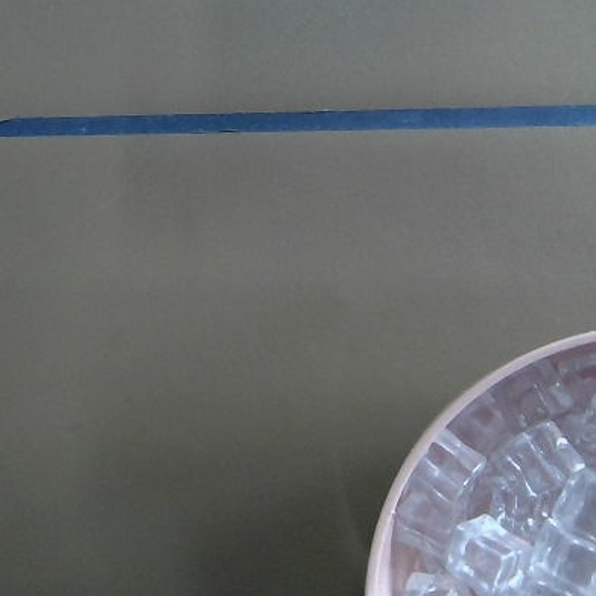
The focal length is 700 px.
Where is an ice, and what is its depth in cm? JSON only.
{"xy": [487, 555], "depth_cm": 27.5}
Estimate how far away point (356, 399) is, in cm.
34.4
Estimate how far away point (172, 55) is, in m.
0.368
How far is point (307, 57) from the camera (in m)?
0.360
